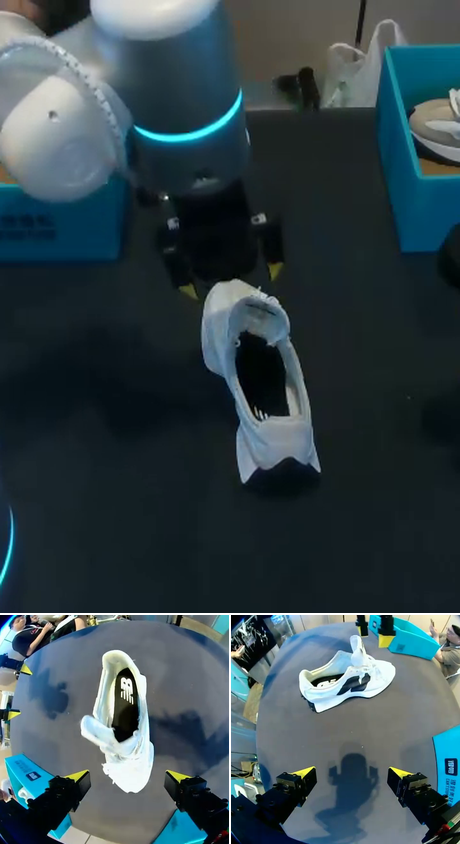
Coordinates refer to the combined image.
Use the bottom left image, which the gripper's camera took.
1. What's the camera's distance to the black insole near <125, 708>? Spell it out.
Twenty-one centimetres
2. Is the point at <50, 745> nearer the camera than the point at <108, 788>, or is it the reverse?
The point at <108, 788>
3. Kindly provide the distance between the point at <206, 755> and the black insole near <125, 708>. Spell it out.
Twenty-five centimetres
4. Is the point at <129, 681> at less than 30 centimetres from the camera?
Yep
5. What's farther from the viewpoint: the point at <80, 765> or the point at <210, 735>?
The point at <80, 765>
